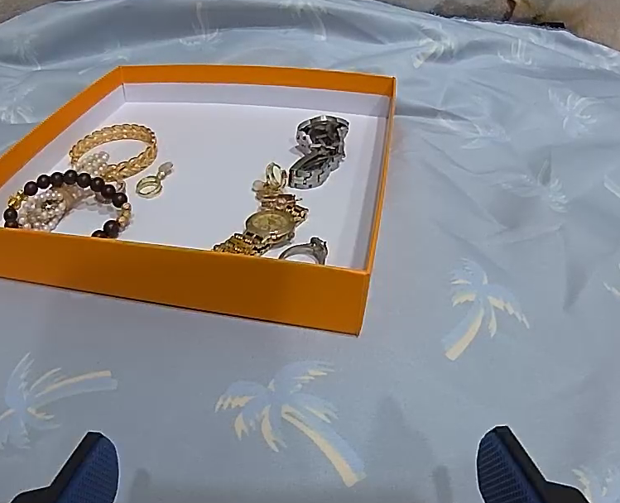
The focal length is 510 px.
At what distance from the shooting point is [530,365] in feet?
0.588

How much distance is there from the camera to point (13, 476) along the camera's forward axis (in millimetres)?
135

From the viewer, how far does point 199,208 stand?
0.259 meters

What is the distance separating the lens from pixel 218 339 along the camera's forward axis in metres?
0.189

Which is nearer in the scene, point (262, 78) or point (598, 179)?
point (598, 179)

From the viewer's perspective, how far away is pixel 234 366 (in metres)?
0.179

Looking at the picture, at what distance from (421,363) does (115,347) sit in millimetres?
116

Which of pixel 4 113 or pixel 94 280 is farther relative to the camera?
pixel 4 113

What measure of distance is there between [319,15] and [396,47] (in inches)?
2.49

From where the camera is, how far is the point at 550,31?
0.432 meters

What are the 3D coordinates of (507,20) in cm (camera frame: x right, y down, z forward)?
(19.7, -23.7, 45.3)

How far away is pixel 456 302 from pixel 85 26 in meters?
0.383

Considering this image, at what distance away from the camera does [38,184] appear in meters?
0.246

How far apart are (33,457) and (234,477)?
0.228 feet

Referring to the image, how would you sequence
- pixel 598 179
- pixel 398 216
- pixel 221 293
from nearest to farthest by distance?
pixel 221 293 → pixel 398 216 → pixel 598 179

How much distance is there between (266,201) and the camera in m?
0.257

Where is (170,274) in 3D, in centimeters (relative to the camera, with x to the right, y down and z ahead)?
(-5.3, 0.8, 19.1)

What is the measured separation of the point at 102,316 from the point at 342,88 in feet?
0.740

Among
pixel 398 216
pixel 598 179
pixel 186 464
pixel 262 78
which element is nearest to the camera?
pixel 186 464

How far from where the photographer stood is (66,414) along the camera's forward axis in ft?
0.517

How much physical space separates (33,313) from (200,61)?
9.71 inches

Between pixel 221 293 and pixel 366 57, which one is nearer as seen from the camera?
pixel 221 293

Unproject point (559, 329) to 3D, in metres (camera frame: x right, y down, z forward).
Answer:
(0.103, 0.030, 0.193)
